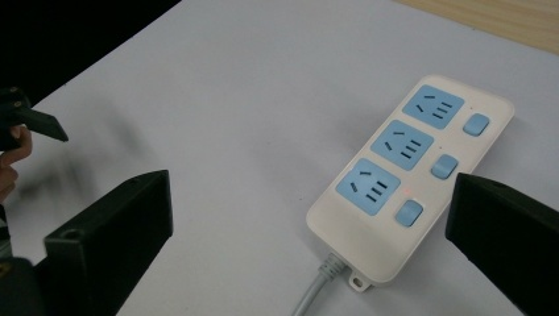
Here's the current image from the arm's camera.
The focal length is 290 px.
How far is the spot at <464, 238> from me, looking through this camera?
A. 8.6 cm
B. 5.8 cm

A

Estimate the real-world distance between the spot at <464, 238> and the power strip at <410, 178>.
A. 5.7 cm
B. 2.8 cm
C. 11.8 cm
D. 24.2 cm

C

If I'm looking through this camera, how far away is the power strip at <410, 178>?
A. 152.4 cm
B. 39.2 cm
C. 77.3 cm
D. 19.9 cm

D

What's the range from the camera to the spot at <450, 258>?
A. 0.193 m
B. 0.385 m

A

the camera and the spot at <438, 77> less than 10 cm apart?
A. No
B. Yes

A

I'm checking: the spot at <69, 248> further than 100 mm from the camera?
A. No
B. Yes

A

